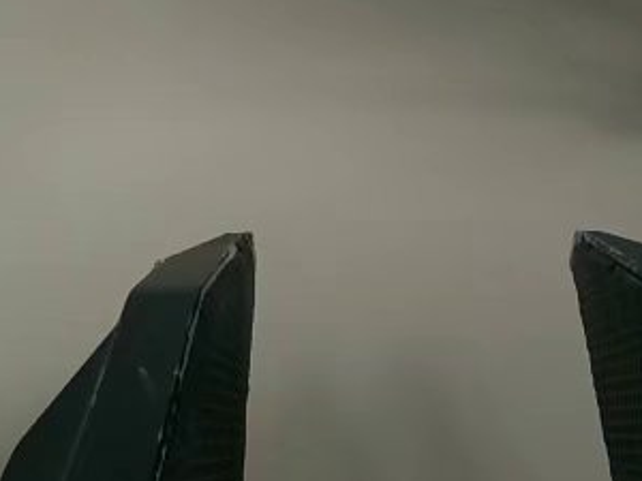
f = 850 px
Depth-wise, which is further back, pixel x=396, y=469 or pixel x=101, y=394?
Pixel x=396, y=469 lies farther out.
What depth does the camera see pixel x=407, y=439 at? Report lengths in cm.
The camera is 12.2 centimetres from pixel x=407, y=439.
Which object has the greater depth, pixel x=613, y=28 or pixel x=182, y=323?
Pixel x=613, y=28 is the farther one.
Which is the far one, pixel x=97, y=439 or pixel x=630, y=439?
Pixel x=630, y=439 is deeper.
